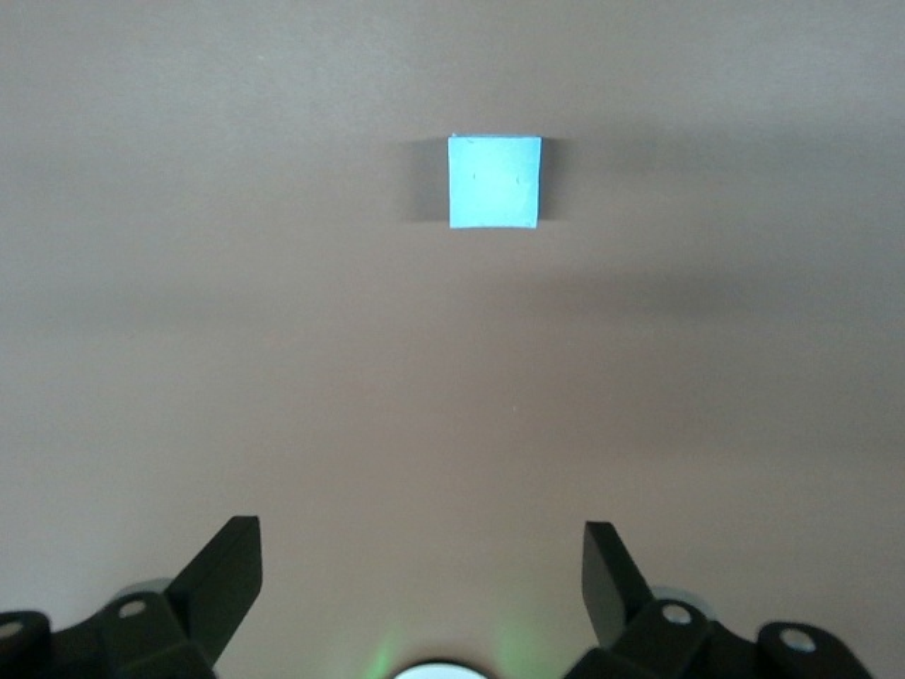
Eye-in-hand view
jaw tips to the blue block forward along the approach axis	22 cm.
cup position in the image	Cup not found.
